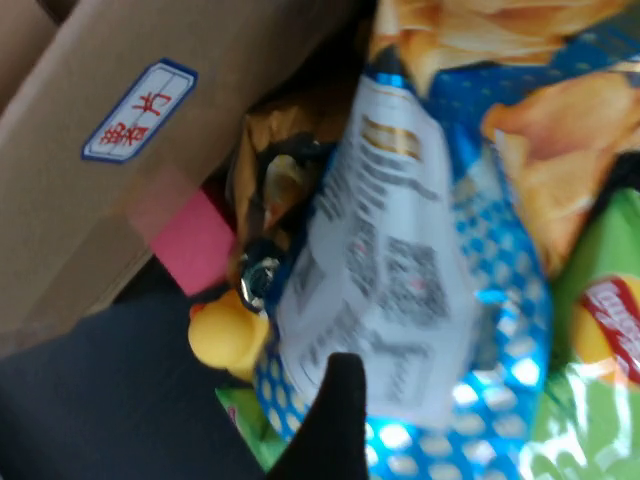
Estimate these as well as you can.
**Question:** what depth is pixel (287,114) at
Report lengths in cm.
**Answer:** 23.0 centimeters

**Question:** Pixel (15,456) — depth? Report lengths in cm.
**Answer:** 36.6 centimeters

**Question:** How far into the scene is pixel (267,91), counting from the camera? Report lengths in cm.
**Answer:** 23.4 centimeters

